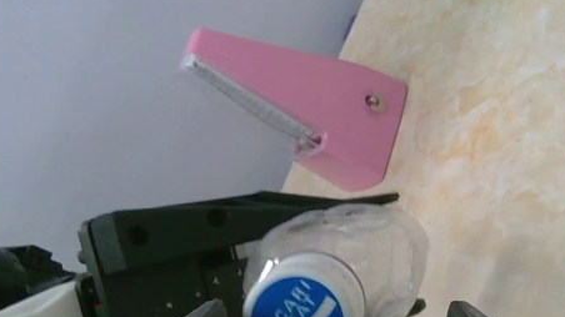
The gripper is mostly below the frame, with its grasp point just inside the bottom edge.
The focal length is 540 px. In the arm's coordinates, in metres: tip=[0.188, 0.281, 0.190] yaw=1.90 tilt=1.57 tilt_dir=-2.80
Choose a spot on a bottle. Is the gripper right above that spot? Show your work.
Bottle: pixel (335, 268)
Going straight down, the gripper lands at: (338, 310)
Error right in the picture ≈ 0.011 m
Error up in the picture ≈ 0.004 m
Picture right, in the arm's axes = (cos(yaw), sin(yaw)) = (cos(1.90), sin(1.90)) = (-0.323, 0.946)
Picture up, in the arm's axes = (-sin(yaw), cos(yaw)) = (-0.946, -0.323)
Move = error right · picture right + error up · picture up = 0.011 · (-0.323, 0.946) + 0.004 · (-0.946, -0.323) = (-0.007, 0.009) m
New position = tip + move = (0.188, 0.281) + (-0.007, 0.009) = (0.181, 0.290) m
Distance to move = √((-0.007)² + 0.009²) = 0.011 m
Lined up (within 0.02 m)? 0.011 < 0.02, so yes
